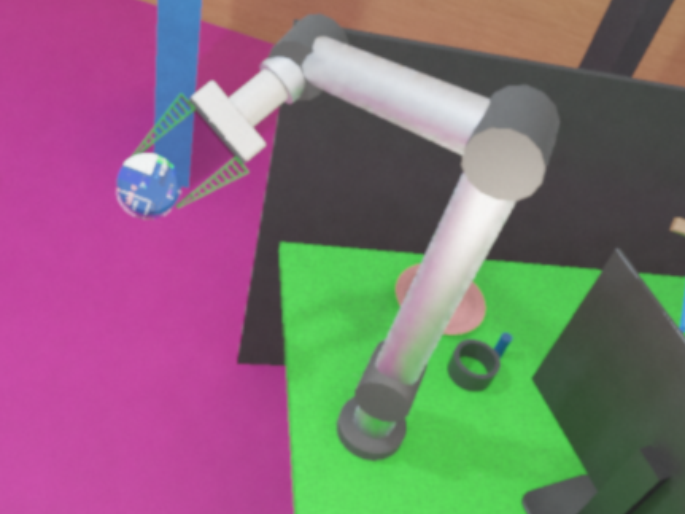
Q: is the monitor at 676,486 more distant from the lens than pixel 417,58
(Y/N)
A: N
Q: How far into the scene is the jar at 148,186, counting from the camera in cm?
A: about 110 centimeters
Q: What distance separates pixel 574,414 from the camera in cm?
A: about 127 centimeters
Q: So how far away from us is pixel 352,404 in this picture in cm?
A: about 135 centimeters
